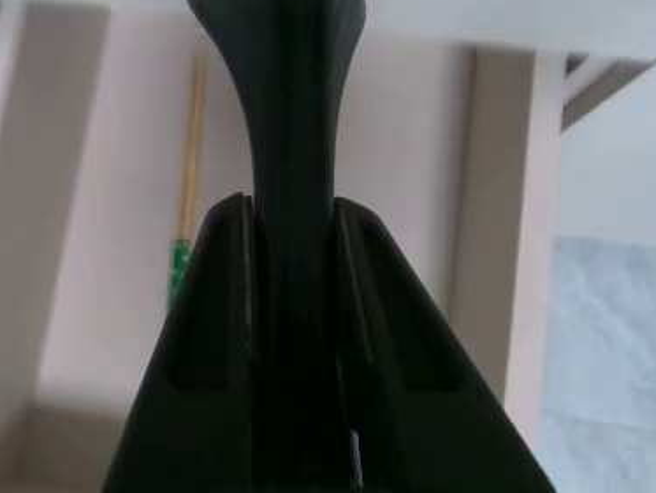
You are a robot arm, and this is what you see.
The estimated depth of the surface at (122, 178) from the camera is 48.8 cm.
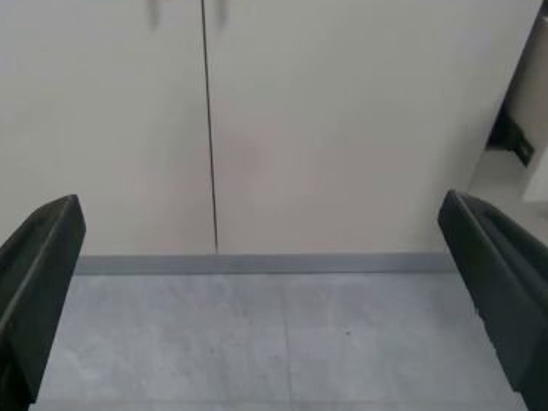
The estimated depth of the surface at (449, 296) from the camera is 96.6 cm.
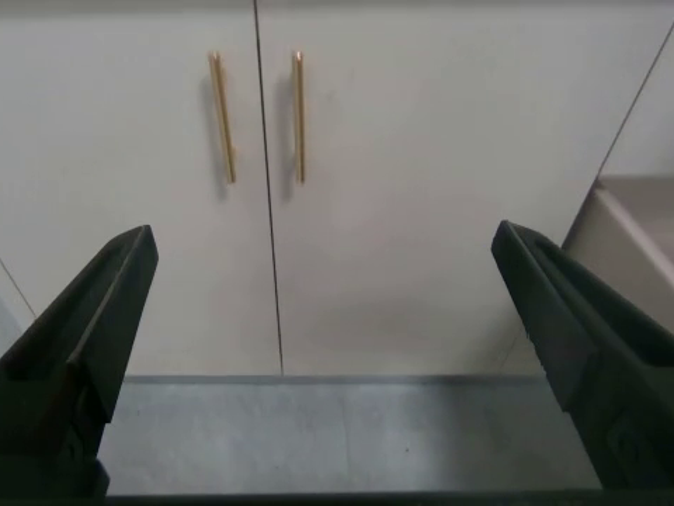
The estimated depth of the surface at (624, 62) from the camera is 50.3 cm.
